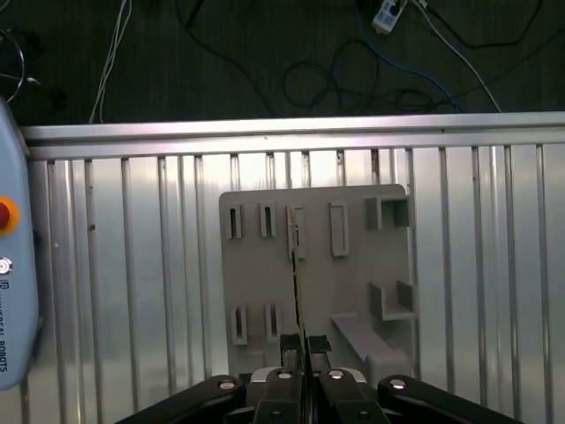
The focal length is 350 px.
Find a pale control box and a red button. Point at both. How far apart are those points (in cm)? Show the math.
Pale control box: at (13, 292), depth ≈ 33.8 cm
Red button: at (4, 215), depth ≈ 32.8 cm
Gap across the image ≈ 7.6 cm
Depth gap = 33.8 - 32.8 = 1.0 cm
Straight-line distance = sqrt(gap across the image^2 + depth gap^2) = sqrt(7.6^2 + 1.0^2) = 7.7 cm
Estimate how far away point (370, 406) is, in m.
0.093
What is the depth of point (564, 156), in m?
0.409
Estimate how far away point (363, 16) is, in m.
1.241
